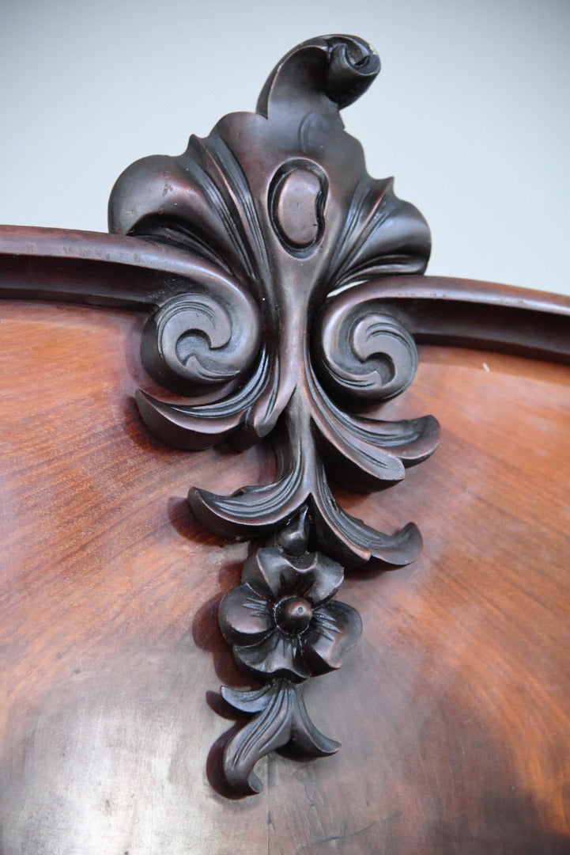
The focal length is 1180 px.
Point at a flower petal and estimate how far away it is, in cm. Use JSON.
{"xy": [274, 656], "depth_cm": 58.4}
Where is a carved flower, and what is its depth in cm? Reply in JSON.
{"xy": [289, 615], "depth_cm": 58.2}
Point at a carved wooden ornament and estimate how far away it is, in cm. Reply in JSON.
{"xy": [283, 364], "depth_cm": 60.3}
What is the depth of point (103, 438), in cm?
58.7
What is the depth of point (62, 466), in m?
0.577
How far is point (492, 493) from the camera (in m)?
0.659
